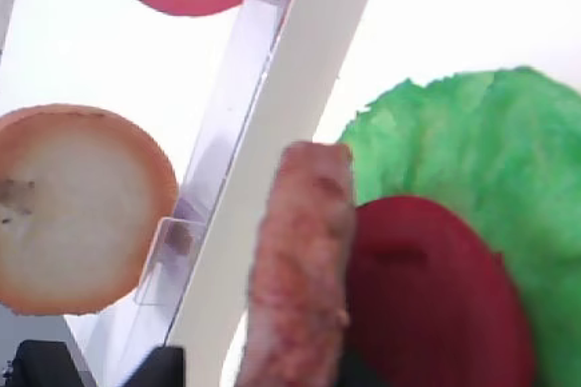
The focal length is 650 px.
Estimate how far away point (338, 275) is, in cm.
10.1
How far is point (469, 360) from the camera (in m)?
0.135
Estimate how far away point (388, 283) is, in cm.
15.8
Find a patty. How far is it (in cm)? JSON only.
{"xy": [289, 356], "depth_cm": 9.7}
